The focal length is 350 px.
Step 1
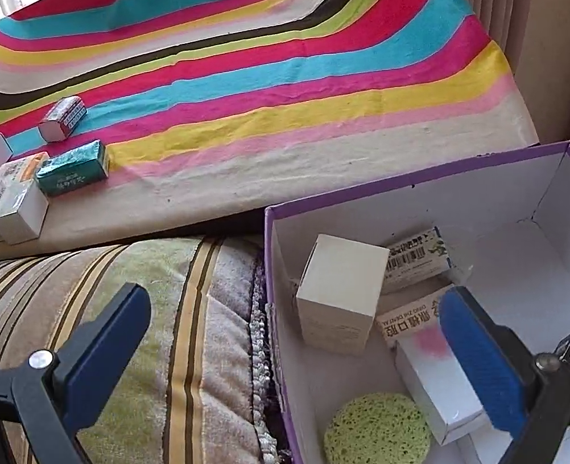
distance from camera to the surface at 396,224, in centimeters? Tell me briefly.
The depth is 27.9 centimetres.
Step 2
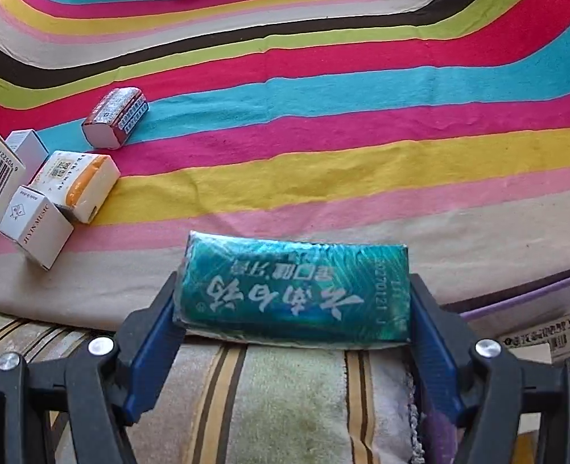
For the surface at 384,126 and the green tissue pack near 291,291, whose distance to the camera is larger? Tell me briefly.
Probably the surface at 384,126.
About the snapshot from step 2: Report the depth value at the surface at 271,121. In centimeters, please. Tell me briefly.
About 27.0 centimetres.
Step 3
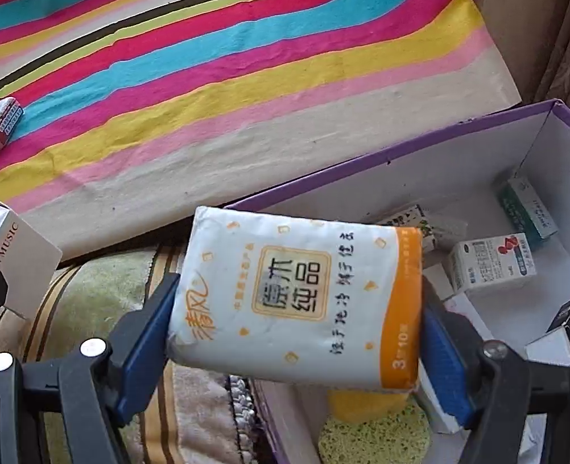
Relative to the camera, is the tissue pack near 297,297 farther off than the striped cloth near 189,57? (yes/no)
No.
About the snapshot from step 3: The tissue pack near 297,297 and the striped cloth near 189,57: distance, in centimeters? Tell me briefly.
It's about 29.8 centimetres.
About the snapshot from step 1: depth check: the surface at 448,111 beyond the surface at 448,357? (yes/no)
Yes.
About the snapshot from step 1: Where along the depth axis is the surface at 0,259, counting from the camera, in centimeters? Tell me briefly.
Close to 25.4 centimetres.
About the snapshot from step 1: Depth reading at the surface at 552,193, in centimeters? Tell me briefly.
It's roughly 28.3 centimetres from the lens.
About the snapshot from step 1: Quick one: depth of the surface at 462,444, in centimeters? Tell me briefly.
That's 20.6 centimetres.
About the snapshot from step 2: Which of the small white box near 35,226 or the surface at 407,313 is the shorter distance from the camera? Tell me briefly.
The surface at 407,313 is nearer.
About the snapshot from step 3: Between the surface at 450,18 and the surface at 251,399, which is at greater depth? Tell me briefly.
The surface at 450,18, it's more distant.
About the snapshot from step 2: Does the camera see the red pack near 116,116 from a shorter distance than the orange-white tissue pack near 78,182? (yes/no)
No.
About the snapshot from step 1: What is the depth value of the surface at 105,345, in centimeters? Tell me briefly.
I'd say 8.2 centimetres.
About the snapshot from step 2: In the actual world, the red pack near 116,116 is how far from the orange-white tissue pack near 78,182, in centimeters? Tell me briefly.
Close to 7.7 centimetres.
